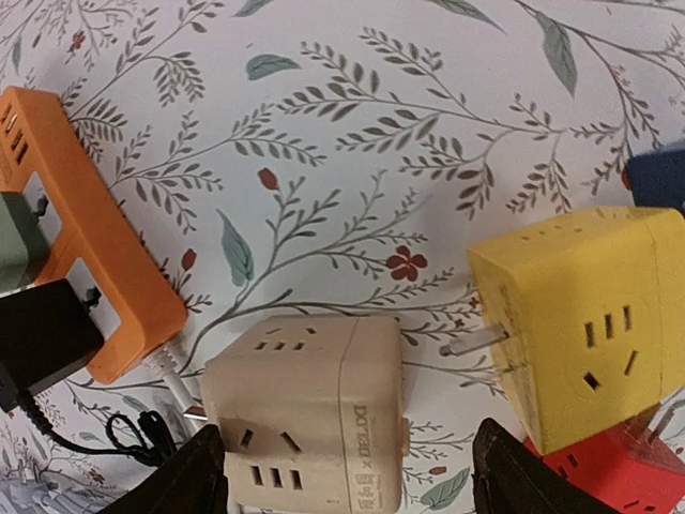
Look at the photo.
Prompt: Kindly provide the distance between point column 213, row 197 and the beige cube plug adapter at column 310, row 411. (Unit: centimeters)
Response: 9.7 centimeters

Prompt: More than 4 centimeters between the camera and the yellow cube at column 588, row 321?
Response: Yes.

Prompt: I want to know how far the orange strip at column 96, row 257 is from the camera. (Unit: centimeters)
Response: About 12.5 centimeters from the camera.

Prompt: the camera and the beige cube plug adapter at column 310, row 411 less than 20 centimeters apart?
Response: Yes.

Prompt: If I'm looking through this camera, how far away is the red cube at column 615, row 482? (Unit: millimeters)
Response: It's 86 millimeters away.

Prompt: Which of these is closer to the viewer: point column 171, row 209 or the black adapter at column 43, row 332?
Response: The black adapter at column 43, row 332 is closer to the camera.

